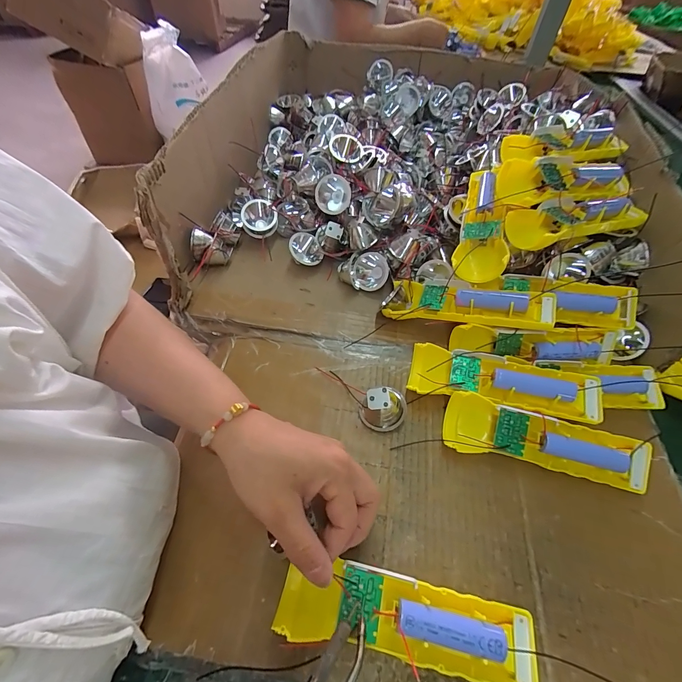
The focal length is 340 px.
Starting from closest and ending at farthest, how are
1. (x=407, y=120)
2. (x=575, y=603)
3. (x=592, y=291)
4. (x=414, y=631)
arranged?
(x=414, y=631) < (x=575, y=603) < (x=592, y=291) < (x=407, y=120)

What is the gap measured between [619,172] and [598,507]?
314mm

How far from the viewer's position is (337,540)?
21.6 cm

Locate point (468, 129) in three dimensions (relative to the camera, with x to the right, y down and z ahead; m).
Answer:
(0.200, -0.332, 0.532)

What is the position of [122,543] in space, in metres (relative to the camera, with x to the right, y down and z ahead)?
(-0.124, 0.115, 0.192)

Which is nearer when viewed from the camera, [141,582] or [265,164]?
[141,582]

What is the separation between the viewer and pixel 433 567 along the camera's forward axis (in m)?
0.25

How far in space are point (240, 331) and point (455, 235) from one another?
0.27m

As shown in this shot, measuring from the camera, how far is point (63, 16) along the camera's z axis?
91.7cm

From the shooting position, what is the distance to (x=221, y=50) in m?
2.04

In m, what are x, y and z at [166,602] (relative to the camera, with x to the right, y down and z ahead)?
(-0.118, 0.176, 0.229)

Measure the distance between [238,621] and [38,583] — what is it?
0.13m

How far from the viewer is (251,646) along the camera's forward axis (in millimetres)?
220

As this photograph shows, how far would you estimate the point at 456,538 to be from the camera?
0.26 meters

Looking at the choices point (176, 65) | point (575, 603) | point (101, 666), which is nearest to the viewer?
point (101, 666)

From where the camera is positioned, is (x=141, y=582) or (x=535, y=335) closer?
(x=141, y=582)

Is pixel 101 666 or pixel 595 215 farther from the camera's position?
pixel 595 215

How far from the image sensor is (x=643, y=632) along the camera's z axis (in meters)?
0.22

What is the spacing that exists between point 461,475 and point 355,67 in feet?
2.07

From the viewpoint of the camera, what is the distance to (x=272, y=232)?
432 millimetres

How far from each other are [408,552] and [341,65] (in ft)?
2.19

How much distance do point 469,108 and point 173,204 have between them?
0.47 metres

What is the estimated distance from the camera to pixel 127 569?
194mm
